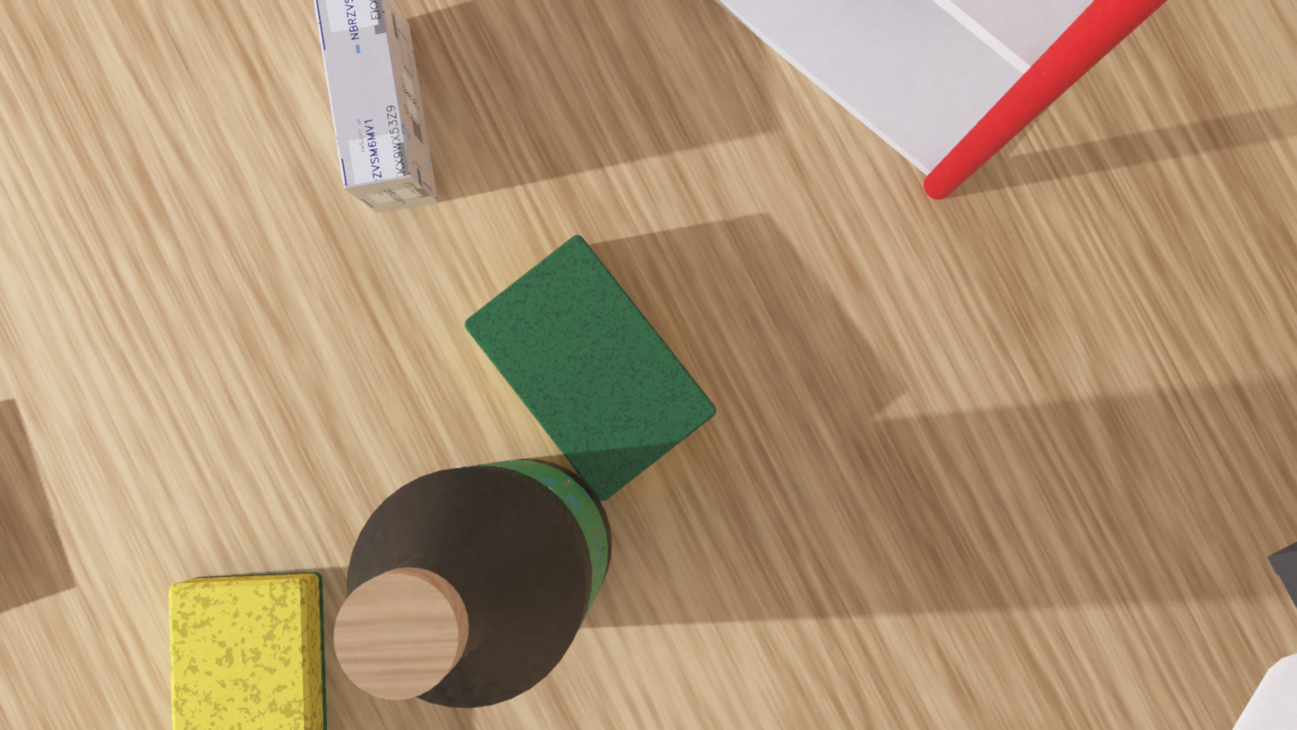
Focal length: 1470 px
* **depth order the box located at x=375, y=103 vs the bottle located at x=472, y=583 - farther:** box
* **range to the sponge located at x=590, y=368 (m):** 0.621
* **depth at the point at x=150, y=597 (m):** 0.656
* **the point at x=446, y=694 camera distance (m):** 0.450
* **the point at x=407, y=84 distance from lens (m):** 0.627
